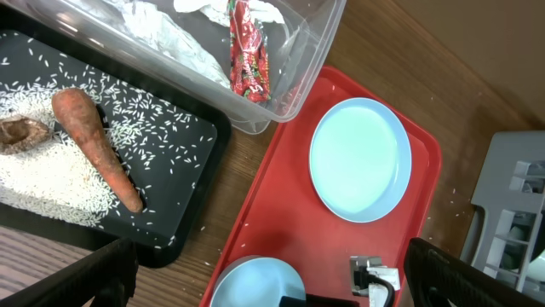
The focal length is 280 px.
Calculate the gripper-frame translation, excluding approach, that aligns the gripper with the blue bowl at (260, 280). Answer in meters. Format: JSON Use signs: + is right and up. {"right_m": -0.017, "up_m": -0.239}
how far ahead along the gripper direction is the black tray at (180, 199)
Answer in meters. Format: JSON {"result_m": 0.207}
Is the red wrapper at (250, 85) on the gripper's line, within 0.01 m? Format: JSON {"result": false}
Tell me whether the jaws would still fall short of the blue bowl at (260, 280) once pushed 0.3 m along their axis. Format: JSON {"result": false}
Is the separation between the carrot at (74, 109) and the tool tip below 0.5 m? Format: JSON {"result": true}
